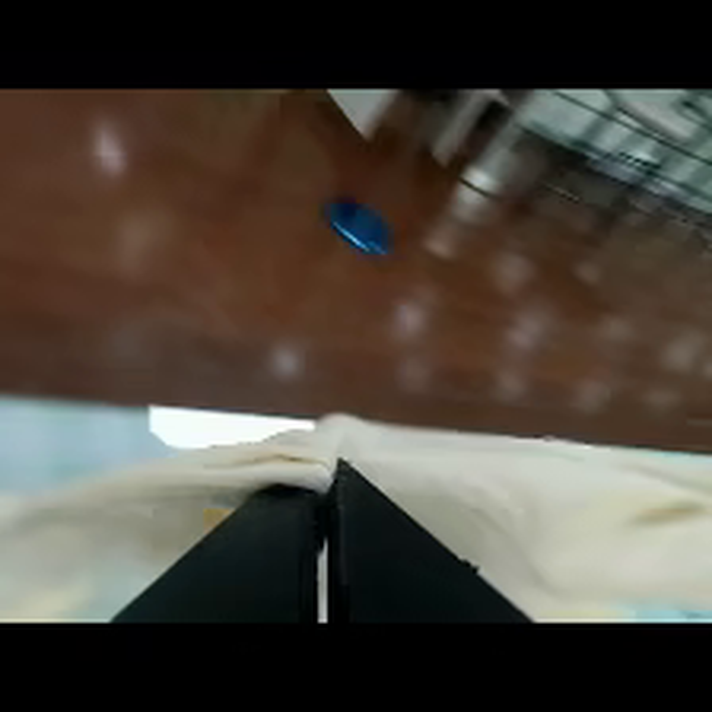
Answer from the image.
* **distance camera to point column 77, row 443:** 71.0 cm.
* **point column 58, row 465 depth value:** 68.6 cm.
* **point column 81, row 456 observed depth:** 70.3 cm.
